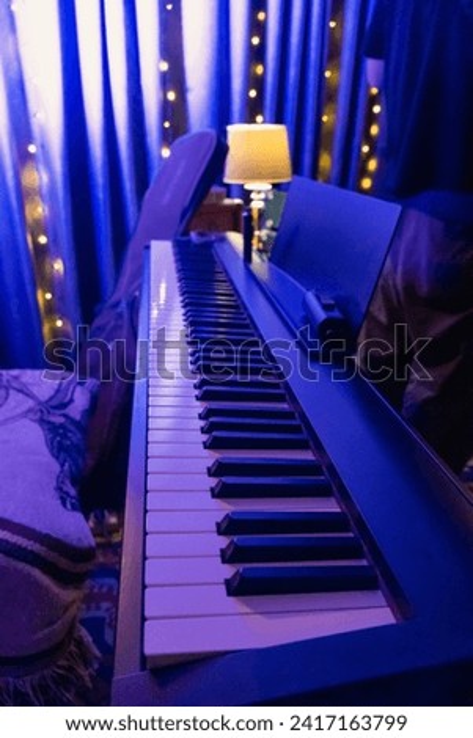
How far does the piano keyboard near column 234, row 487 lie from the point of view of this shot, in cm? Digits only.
71.4
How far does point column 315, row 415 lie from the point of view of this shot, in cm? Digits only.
80.0
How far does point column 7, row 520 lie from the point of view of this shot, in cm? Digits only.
86.7
